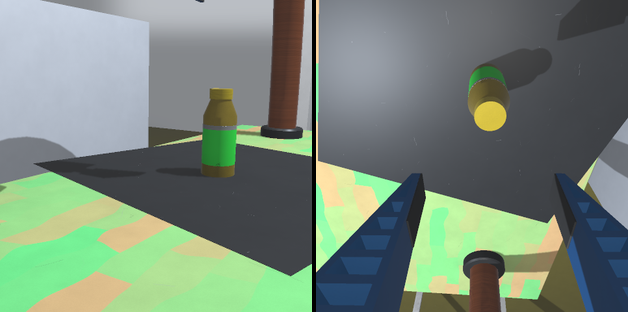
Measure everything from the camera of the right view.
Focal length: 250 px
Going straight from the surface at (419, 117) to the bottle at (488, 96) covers 15.4 centimetres.
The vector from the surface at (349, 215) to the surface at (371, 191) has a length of 8.1 centimetres.
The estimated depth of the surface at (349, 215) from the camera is 47.1 centimetres.
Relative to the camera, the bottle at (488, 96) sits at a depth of 23.3 centimetres.
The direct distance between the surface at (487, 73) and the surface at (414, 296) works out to 207.2 centimetres.
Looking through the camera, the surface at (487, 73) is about 27.4 centimetres away.
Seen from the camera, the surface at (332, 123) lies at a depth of 36.5 centimetres.
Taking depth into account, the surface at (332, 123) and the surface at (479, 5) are 25.9 centimetres apart.
